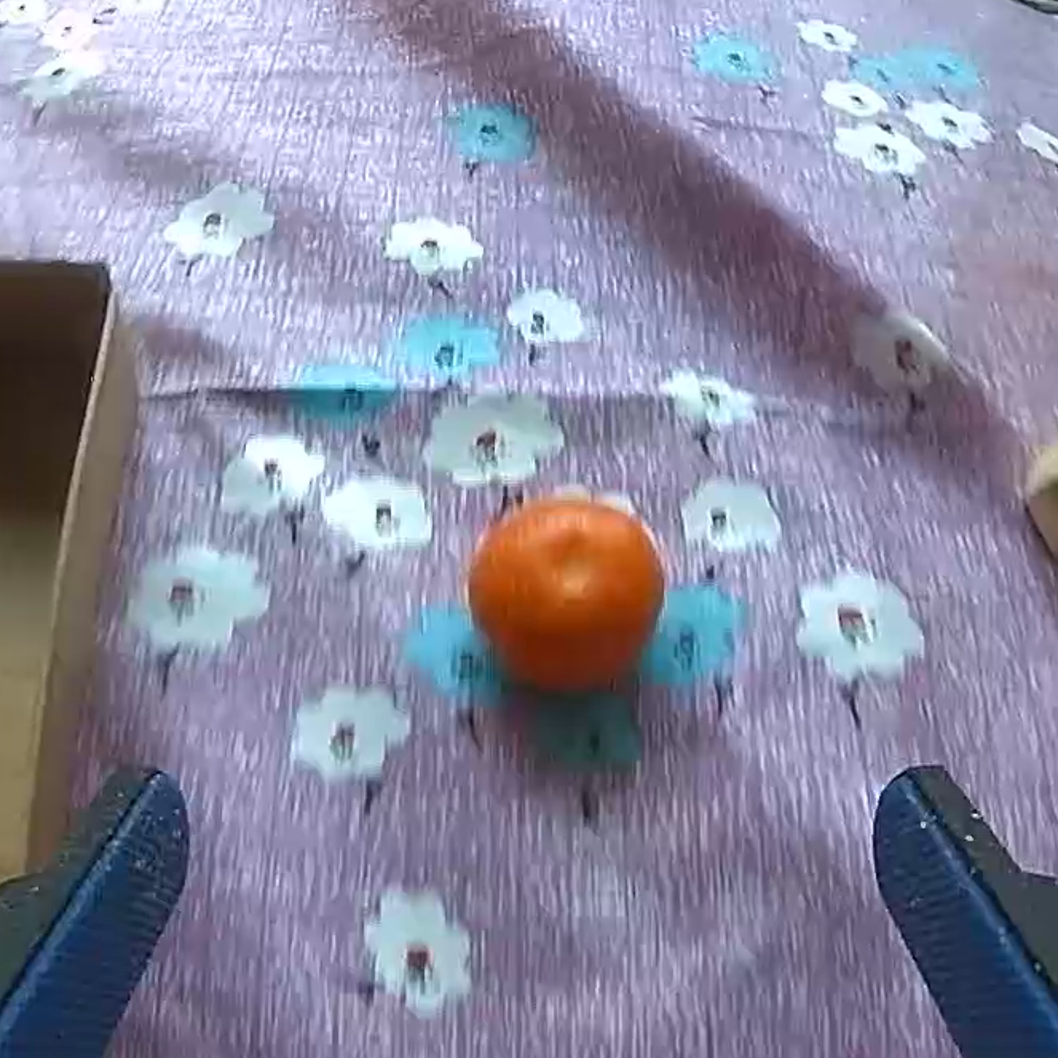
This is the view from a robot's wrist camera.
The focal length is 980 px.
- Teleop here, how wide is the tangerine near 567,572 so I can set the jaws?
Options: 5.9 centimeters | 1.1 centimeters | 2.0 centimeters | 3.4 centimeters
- 3.4 centimeters
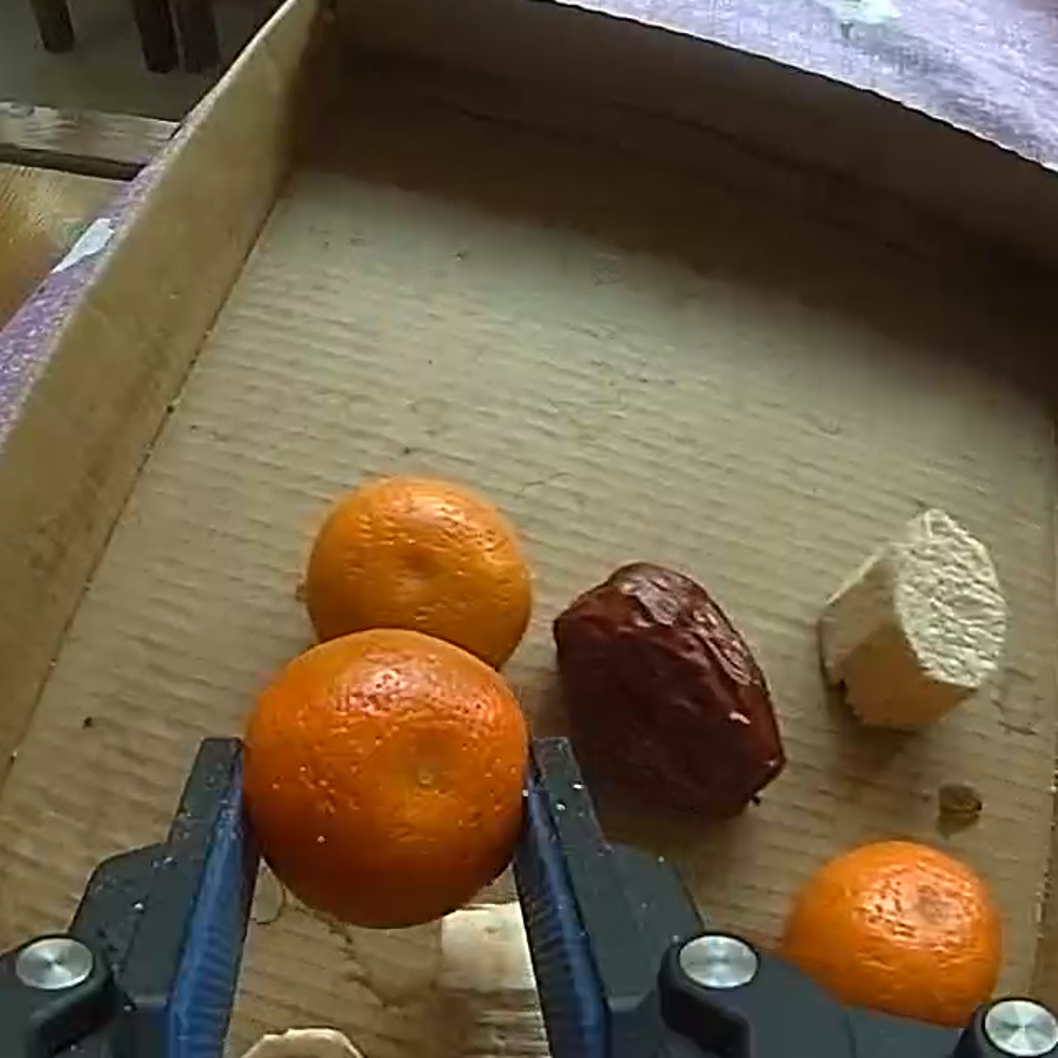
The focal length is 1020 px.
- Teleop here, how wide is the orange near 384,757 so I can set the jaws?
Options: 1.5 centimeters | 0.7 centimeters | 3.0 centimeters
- 3.0 centimeters
